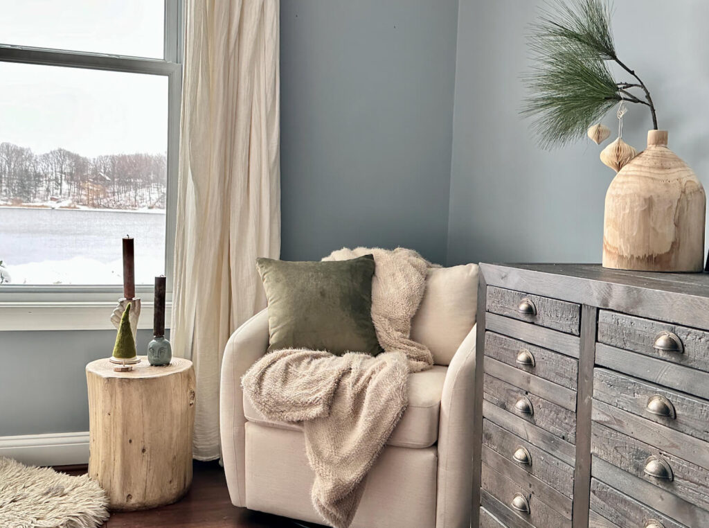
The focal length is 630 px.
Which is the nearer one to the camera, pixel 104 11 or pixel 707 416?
pixel 707 416

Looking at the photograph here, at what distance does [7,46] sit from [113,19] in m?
0.42

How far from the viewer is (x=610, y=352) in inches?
48.4

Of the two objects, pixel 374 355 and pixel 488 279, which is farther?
pixel 374 355

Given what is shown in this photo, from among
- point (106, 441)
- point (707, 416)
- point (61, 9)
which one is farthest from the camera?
point (61, 9)

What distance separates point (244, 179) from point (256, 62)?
1.60 feet

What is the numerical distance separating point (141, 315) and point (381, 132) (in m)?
1.33

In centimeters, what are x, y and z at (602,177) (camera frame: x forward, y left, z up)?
(200, -79, 28)

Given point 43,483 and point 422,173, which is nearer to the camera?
point 43,483

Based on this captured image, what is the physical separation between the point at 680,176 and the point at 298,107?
5.73 ft

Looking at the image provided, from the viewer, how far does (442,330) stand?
224 cm

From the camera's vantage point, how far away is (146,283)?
269cm

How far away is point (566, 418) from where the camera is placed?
1.35 meters

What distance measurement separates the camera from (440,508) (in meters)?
1.80

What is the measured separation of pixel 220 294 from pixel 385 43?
4.45 ft

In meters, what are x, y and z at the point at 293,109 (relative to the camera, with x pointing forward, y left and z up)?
(2.77, 0.27, 0.68)

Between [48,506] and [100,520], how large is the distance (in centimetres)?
19

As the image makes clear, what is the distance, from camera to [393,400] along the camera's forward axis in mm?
1780

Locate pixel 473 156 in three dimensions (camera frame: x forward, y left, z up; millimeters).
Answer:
(2811, -534, 481)

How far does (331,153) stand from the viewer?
2.83 m

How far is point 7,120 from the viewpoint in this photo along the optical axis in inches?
98.7

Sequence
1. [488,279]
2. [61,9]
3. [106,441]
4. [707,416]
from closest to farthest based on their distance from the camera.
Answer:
[707,416], [488,279], [106,441], [61,9]

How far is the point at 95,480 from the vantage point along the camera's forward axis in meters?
2.17
